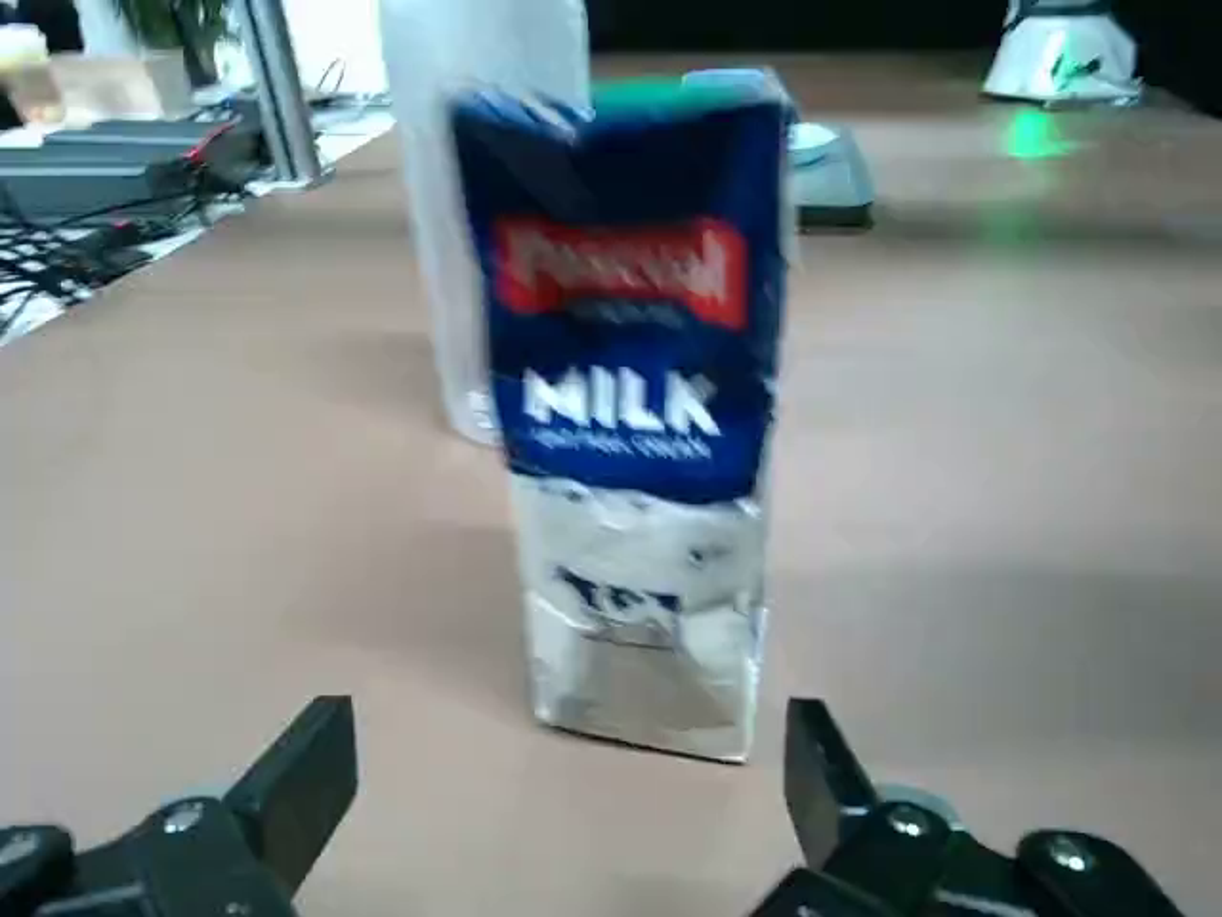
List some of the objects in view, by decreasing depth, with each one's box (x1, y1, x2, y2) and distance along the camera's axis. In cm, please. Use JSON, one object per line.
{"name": "cardboard box", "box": [50, 50, 195, 120], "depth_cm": 135.7}
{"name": "white plastic device", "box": [983, 0, 1142, 105], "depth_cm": 106.4}
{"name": "silver metal pole", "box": [235, 0, 330, 189], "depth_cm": 83.7}
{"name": "gray electronic device", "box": [684, 67, 874, 229], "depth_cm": 75.8}
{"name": "gray electronic device", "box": [0, 145, 195, 225], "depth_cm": 74.5}
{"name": "white cylindrical bottle", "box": [380, 0, 590, 443], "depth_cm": 30.2}
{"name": "blue milk carton", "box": [453, 80, 792, 760], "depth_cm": 16.0}

